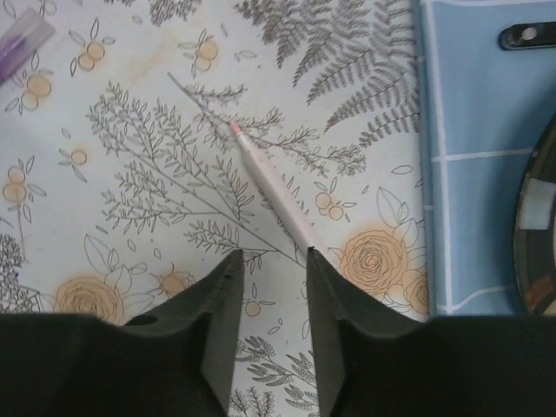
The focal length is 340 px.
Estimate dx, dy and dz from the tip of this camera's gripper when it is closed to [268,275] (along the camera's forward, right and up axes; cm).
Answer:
(5.3, -0.5, -1.8)

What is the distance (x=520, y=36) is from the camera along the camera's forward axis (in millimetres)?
182

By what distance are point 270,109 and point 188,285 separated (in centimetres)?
11.3

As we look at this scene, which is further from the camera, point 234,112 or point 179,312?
point 234,112

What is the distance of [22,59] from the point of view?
7.15 inches

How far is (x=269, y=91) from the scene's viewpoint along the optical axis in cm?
19.0

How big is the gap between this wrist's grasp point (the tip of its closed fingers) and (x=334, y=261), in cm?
6.5

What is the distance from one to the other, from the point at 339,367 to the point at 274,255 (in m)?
0.130

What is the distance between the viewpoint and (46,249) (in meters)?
0.195

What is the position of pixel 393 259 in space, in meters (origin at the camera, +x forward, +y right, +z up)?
(0.204, 0.069, -0.028)

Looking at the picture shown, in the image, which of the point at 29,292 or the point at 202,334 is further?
the point at 29,292

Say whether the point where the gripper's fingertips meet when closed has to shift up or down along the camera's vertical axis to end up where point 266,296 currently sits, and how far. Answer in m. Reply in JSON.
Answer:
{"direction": "down", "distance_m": 0.031}

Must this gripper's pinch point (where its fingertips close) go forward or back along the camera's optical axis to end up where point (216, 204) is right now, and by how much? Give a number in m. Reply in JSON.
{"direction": "forward", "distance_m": 0.047}

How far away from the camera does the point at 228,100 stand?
189mm

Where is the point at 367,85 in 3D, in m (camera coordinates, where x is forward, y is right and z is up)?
(0.191, 0.050, 0.071)

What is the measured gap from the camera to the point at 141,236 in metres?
0.197

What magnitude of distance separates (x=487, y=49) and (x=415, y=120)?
0.054 meters

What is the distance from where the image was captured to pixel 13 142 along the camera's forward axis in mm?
187

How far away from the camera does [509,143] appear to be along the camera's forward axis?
195 millimetres

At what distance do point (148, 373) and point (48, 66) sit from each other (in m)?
0.198

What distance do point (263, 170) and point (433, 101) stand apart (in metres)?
0.098

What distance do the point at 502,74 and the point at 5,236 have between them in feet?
0.974

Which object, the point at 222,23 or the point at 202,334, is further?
the point at 222,23

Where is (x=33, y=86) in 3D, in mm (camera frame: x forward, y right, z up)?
(184, -134, 69)

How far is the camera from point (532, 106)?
192 mm
